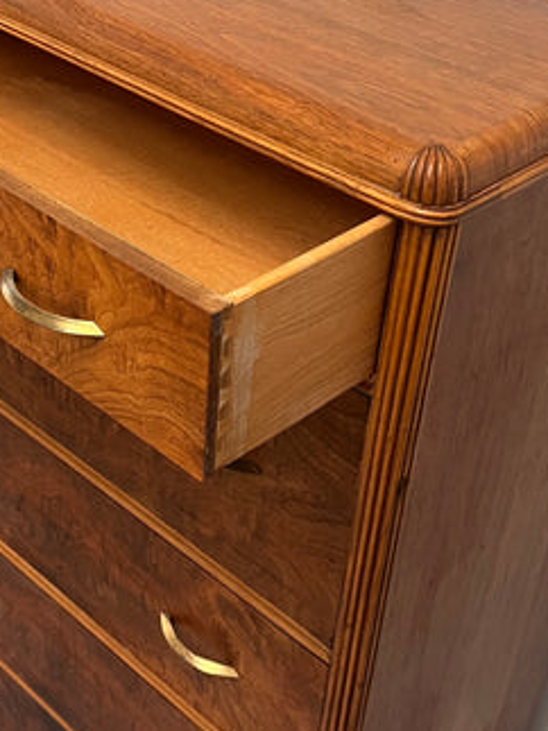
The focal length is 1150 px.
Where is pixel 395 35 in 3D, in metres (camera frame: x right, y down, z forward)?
(0.08, -0.21, 0.75)

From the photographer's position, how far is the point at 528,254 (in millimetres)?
720

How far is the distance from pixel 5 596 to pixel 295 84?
723mm

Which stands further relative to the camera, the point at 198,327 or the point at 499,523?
the point at 499,523

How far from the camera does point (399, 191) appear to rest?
62cm

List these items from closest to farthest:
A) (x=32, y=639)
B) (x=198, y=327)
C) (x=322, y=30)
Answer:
(x=198, y=327)
(x=322, y=30)
(x=32, y=639)

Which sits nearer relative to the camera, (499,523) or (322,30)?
(322,30)

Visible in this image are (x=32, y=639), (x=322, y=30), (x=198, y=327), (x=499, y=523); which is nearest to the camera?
(x=198, y=327)

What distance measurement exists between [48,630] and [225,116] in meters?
0.66

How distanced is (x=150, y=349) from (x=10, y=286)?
0.41 ft

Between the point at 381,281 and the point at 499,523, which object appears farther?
the point at 499,523

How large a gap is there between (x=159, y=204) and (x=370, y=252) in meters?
0.22

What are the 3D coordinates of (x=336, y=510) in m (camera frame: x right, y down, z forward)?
(0.04, 0.10, 0.79)

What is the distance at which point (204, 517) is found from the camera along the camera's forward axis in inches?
34.8

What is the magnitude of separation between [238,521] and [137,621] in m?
0.22

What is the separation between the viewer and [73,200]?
0.81 m

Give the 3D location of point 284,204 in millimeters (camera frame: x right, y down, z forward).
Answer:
(7, -113, 804)

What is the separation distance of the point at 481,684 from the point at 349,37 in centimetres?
64

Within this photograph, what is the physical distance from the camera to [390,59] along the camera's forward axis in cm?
71

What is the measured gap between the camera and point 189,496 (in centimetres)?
89

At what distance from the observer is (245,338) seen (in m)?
0.57

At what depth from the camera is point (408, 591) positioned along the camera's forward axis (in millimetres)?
836

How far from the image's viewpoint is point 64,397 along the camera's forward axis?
3.10 ft
